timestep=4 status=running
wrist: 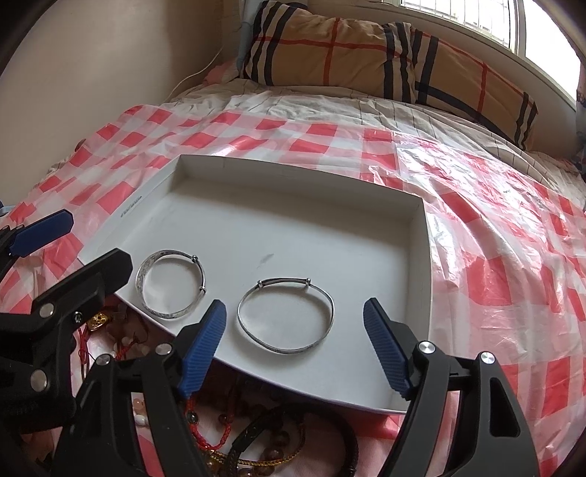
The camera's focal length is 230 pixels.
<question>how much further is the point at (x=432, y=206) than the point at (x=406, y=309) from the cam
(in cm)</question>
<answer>about 7.7 centimeters</answer>
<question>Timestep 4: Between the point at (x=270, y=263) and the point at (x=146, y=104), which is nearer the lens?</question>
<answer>the point at (x=270, y=263)</answer>
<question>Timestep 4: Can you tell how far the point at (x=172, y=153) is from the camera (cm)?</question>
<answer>about 34.7 centimeters</answer>
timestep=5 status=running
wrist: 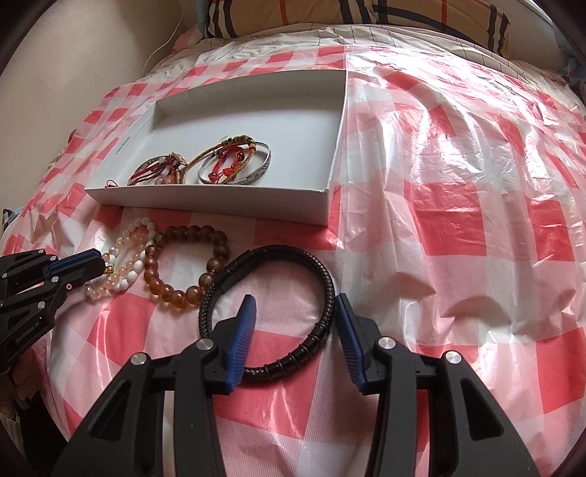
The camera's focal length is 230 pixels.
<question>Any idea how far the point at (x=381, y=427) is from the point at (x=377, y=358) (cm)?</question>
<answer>about 3.1 centimeters</answer>
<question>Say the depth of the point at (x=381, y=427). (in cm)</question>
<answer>about 4.1 centimeters</answer>
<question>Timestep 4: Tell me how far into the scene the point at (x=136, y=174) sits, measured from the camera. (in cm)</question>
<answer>about 27.2 centimeters</answer>
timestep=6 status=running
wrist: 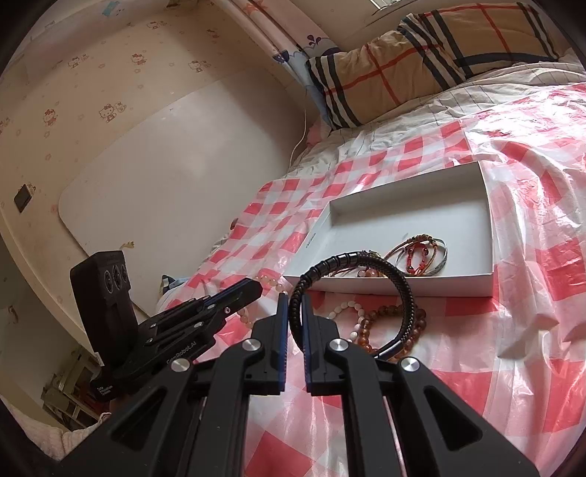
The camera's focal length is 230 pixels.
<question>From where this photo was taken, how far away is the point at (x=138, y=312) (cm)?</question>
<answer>about 66.1 centimeters</answer>
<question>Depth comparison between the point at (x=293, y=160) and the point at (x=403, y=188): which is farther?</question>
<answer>the point at (x=293, y=160)</answer>
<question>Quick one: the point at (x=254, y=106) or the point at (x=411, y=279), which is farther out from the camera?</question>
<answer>the point at (x=254, y=106)</answer>
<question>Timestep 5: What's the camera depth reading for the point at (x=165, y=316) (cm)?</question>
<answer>about 12.5 centimeters</answer>
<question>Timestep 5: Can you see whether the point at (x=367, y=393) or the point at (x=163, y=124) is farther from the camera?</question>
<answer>the point at (x=163, y=124)</answer>
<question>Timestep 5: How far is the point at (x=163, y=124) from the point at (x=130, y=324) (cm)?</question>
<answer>about 29.2 centimeters</answer>
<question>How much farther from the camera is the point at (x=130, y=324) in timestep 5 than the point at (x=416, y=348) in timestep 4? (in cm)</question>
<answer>5.3 centimeters</answer>
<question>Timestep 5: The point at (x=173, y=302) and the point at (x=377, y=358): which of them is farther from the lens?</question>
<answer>the point at (x=173, y=302)</answer>
